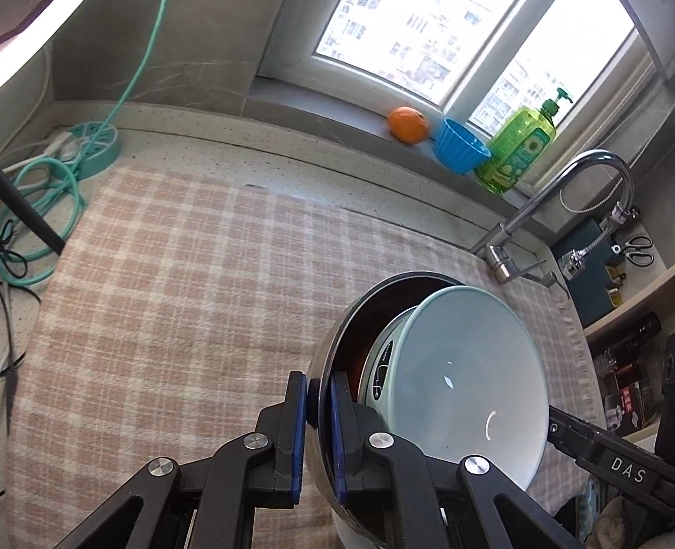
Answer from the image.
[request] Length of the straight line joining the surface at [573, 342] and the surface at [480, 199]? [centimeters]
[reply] 38.5 centimeters
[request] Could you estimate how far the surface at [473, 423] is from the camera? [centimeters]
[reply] 13.6 centimeters
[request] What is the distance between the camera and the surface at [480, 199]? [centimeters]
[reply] 59.6 centimeters
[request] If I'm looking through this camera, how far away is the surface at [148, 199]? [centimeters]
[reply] 29.1 centimeters
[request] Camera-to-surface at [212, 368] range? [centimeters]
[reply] 22.8 centimeters
